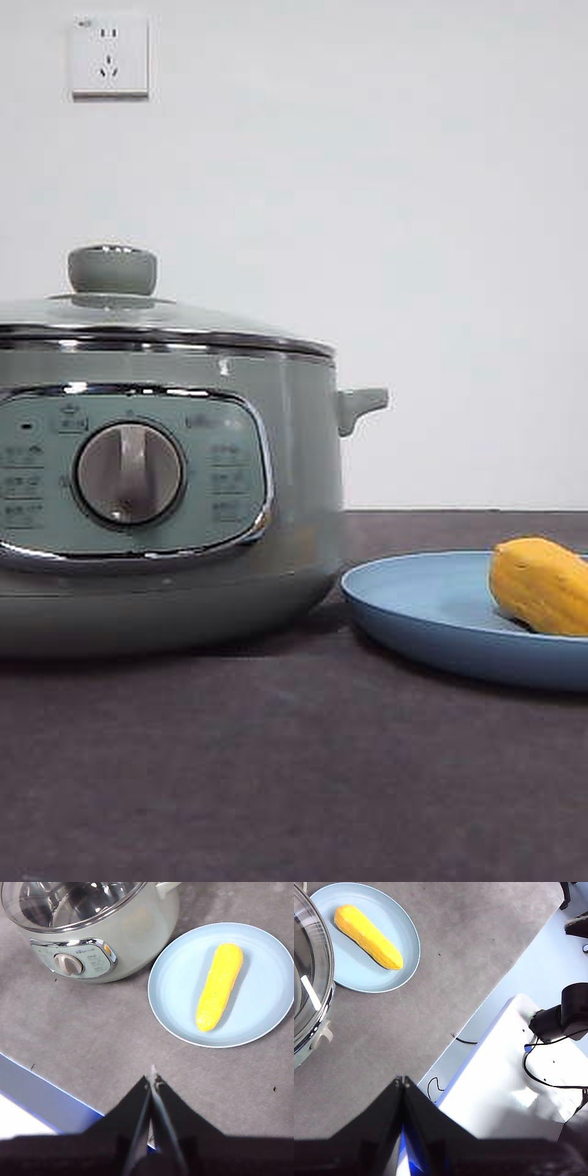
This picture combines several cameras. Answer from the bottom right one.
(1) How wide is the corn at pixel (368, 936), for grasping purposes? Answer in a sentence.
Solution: The corn at pixel (368, 936) has a width of 4.0 centimeters.
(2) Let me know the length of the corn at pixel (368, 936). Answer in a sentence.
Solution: Tip to tip, the corn at pixel (368, 936) measures about 13.5 centimeters.
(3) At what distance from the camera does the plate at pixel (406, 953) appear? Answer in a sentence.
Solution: Seen from the camera, the plate at pixel (406, 953) lies at a depth of 49.3 centimeters.
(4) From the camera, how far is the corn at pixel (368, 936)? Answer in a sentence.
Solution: The range from the camera to the corn at pixel (368, 936) is 44.0 centimeters.
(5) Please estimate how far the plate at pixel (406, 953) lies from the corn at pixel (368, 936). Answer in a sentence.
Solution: distance from the plate at pixel (406, 953) to the corn at pixel (368, 936) is roughly 8.2 centimeters
